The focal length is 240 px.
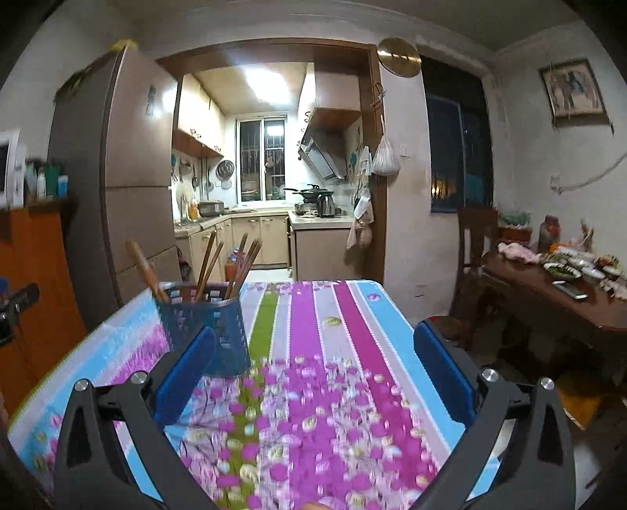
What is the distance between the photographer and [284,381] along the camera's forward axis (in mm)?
345

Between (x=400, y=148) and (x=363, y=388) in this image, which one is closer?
(x=363, y=388)

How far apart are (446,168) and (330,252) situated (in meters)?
1.123

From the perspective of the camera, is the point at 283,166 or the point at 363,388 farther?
the point at 283,166

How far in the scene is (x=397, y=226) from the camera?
1518 millimetres

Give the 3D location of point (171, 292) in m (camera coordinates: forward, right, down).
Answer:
(0.363, -0.251, 0.057)

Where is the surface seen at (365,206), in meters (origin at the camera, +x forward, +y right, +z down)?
(1.545, 0.331, -0.349)

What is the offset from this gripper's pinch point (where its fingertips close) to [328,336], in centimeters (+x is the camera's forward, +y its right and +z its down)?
(34.2, 2.6, 11.8)

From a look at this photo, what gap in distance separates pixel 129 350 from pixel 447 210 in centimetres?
191.5

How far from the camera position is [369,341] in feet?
1.468

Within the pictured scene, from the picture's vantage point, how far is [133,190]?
2.706 ft

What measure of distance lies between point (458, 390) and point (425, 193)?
5.522ft

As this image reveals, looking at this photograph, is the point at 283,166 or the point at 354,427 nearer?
the point at 354,427

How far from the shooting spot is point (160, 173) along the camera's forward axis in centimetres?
104.6

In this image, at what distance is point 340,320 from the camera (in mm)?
528

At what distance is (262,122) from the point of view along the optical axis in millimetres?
3237

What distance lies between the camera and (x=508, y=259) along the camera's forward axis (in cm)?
89.2

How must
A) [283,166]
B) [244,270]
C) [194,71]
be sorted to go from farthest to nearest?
[283,166] → [194,71] → [244,270]

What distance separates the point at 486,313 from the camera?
57.75 inches

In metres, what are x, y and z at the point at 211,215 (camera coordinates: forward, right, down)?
(2.846, -1.336, -0.556)

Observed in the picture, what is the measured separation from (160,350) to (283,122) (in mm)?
3717

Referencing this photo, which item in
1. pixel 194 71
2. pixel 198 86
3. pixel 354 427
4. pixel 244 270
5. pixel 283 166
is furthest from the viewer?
pixel 283 166

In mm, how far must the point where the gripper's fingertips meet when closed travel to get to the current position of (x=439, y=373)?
70

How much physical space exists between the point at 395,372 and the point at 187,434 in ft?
1.096

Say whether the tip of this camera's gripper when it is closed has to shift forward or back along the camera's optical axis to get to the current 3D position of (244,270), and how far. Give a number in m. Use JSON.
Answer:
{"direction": "forward", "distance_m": 0.195}

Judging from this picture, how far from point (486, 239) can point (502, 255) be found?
0.757 metres

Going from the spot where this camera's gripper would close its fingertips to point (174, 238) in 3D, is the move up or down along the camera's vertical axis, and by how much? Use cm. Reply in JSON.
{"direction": "up", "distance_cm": 16.0}
